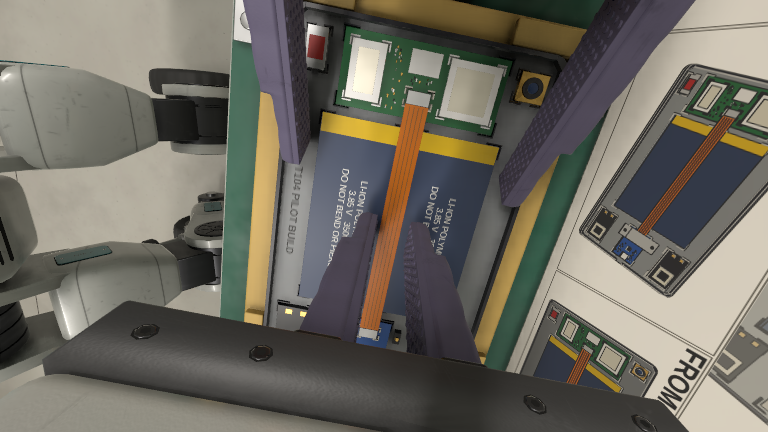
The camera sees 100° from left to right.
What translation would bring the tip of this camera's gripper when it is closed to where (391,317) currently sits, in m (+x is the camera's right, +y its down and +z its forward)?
(0.001, 0.064, 0.035)

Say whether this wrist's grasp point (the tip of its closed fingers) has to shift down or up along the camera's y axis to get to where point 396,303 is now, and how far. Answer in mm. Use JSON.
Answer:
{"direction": "down", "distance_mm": 51}

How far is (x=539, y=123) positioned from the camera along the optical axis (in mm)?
164

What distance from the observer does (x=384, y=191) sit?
0.210 meters

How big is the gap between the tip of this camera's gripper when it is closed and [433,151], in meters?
0.059

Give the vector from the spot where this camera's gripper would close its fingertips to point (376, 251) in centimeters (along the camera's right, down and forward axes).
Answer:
(-1.0, 1.2, 1.5)

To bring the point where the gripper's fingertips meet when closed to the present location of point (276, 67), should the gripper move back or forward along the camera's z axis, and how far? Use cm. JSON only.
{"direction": "back", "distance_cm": 6.5}

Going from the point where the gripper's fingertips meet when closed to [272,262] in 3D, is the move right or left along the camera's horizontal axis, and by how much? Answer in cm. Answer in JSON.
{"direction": "left", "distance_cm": 8.2}

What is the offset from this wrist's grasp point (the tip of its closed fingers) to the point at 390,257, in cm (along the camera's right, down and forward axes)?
(0.0, 1.6, 1.6)

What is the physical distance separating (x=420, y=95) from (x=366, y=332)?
16.9 cm

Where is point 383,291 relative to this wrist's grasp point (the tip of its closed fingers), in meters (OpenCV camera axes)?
(-0.005, 0.042, 0.024)

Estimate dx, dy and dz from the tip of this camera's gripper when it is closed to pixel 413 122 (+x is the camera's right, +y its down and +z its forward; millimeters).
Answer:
(13, -68, -12)

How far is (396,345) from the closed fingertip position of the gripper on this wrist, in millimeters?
98

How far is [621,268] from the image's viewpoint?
7.69 inches

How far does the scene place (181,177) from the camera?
1.019m

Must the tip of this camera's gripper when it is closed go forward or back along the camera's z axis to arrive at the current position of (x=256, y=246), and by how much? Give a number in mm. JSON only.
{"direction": "forward", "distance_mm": 25}

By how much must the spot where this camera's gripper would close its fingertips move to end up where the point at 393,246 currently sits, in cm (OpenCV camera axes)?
(0.2, 0.9, 1.3)

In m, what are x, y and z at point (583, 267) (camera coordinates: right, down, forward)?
(0.131, 0.034, 0.214)
